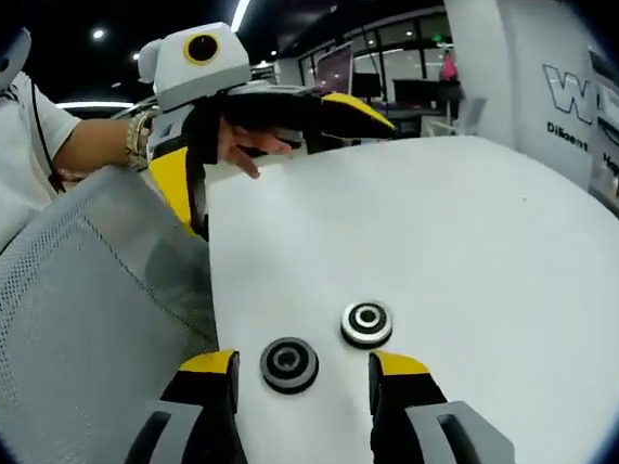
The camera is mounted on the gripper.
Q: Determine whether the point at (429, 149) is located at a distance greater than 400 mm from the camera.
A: Yes.
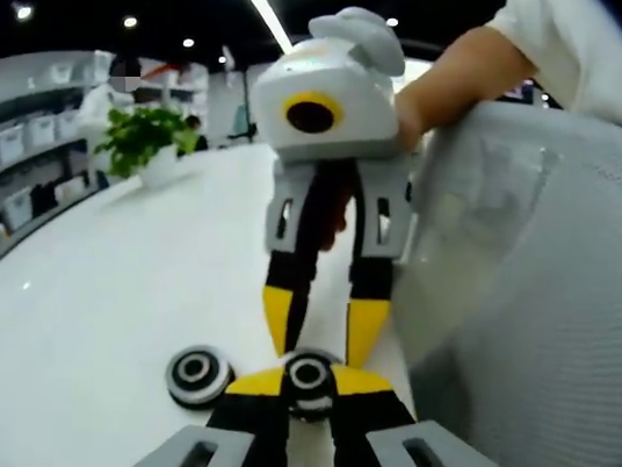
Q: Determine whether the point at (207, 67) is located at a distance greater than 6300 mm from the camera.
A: No.
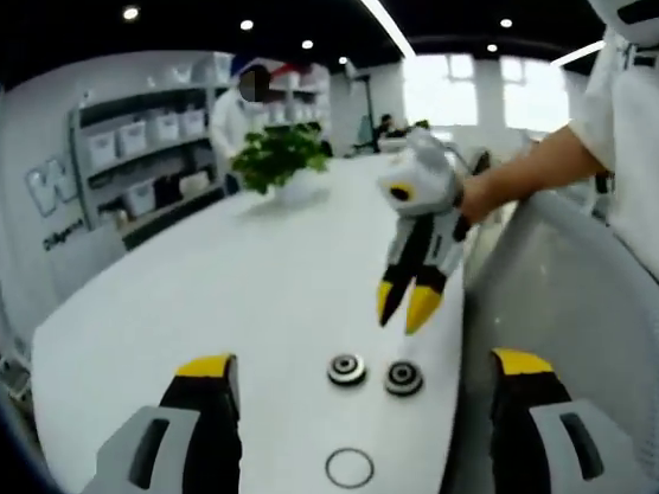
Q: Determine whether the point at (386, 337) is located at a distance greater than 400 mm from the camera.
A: No.
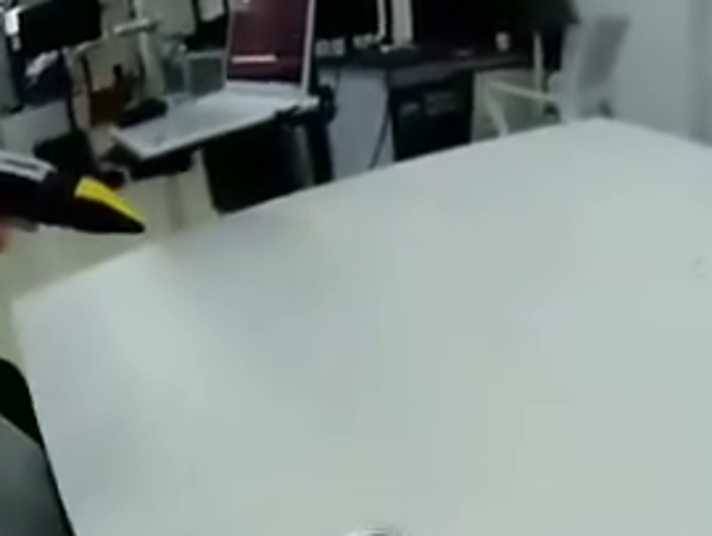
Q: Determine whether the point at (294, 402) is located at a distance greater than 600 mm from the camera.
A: No.
